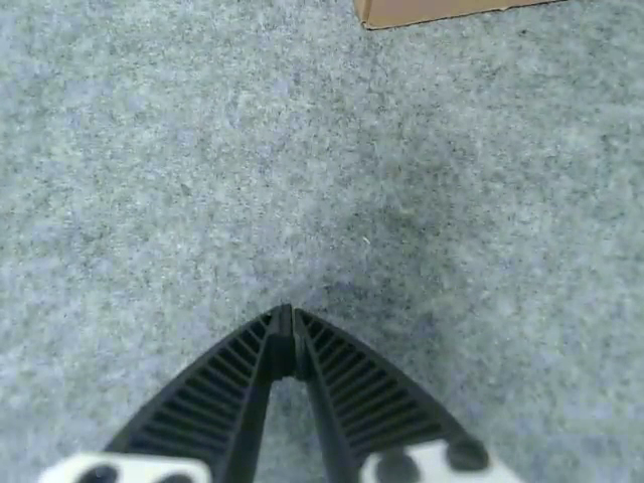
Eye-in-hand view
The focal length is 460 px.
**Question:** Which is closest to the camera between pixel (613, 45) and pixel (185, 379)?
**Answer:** pixel (185, 379)

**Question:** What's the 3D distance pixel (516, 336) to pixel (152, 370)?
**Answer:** roughly 0.100m

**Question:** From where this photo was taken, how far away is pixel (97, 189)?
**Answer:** roughly 0.123m

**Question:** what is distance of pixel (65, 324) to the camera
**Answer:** roughly 0.117m

